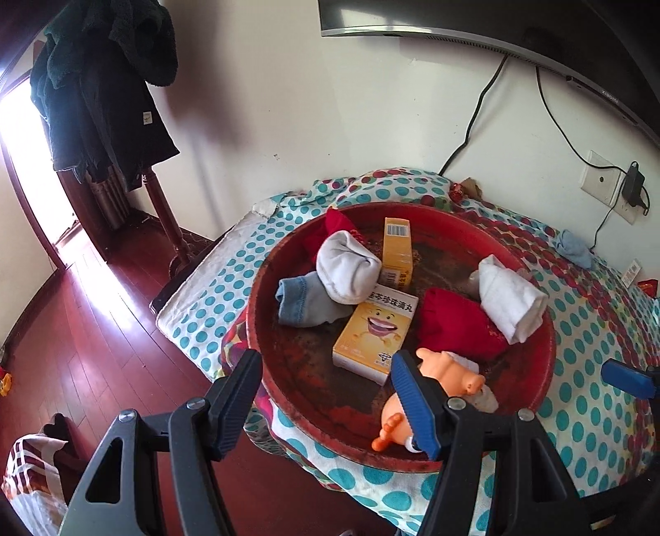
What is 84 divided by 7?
84 divided by 7 is 12.
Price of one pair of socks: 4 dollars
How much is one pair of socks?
One pair of socks costs 4 dollars.
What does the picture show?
A round red tray holding small boxes, rolled-up socks or cloths and an orange toy sits on a dotted tablecloth, with black gripper fingers in front.
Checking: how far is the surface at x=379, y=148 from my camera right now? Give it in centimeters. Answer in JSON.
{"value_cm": 50.2}
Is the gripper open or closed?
It's open.
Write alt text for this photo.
Robot gripper fingers reach toward a red tray of assorted household items on a polka-dot cloth.
